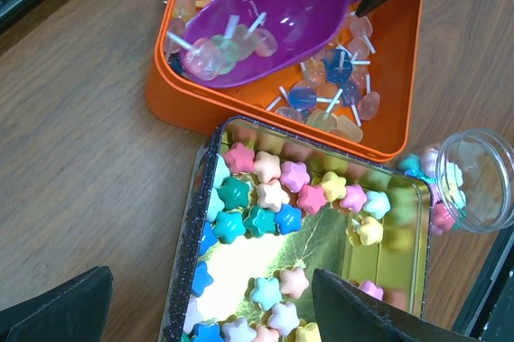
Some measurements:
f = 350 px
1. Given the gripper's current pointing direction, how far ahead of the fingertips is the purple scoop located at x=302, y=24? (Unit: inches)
7.3 in
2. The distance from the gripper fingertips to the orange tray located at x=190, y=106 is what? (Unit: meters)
0.121 m
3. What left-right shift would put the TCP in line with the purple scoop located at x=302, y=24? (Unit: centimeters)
right by 6.0 cm
